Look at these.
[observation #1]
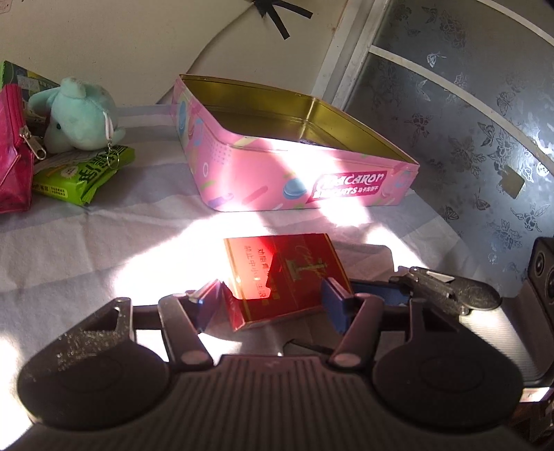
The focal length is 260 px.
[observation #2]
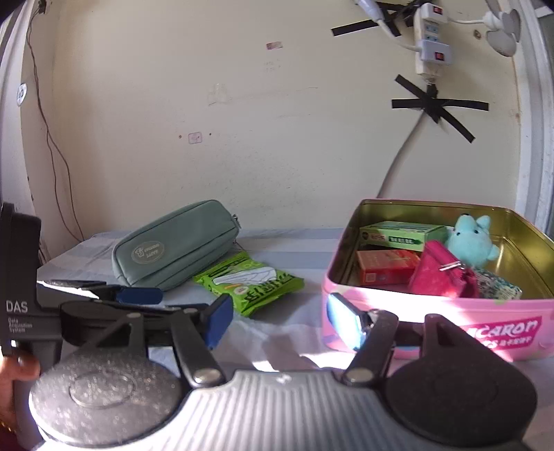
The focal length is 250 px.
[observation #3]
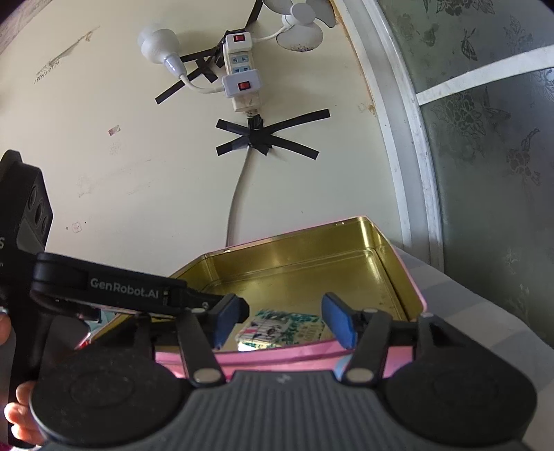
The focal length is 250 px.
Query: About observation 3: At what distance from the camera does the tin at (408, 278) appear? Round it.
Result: approximately 16 centimetres
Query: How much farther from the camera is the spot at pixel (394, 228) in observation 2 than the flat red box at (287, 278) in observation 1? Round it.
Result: 21 centimetres
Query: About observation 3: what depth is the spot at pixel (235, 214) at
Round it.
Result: approximately 50 centimetres
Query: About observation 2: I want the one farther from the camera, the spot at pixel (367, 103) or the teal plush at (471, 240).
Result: the spot at pixel (367, 103)
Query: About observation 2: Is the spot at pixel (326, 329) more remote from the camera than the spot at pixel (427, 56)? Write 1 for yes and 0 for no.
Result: 0
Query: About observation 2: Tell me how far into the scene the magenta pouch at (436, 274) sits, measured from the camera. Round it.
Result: approximately 22 centimetres
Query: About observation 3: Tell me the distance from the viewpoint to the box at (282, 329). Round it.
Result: approximately 22 centimetres
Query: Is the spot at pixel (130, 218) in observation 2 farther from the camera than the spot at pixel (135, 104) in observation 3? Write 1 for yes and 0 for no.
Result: 1
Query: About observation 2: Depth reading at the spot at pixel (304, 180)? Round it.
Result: approximately 50 centimetres
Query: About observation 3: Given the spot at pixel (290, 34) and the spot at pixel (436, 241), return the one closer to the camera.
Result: the spot at pixel (290, 34)
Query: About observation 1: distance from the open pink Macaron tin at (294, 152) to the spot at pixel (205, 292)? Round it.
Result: approximately 14 centimetres
